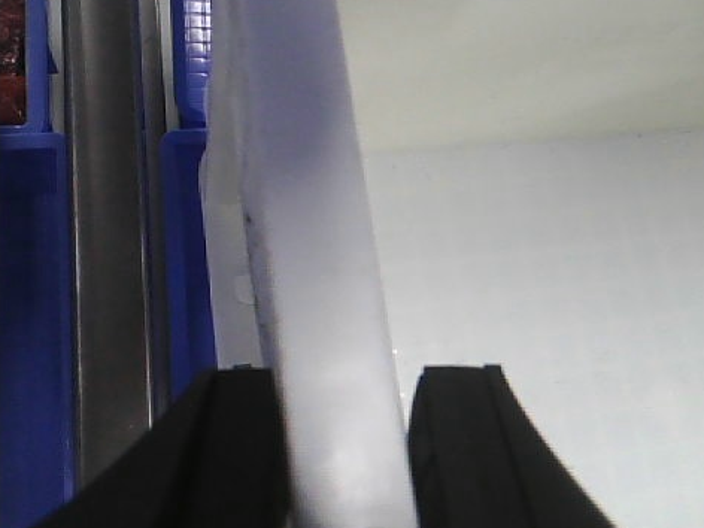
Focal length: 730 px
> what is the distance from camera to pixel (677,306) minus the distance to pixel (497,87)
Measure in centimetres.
6.8
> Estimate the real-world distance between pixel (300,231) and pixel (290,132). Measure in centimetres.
1.5
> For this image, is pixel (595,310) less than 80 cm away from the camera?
yes
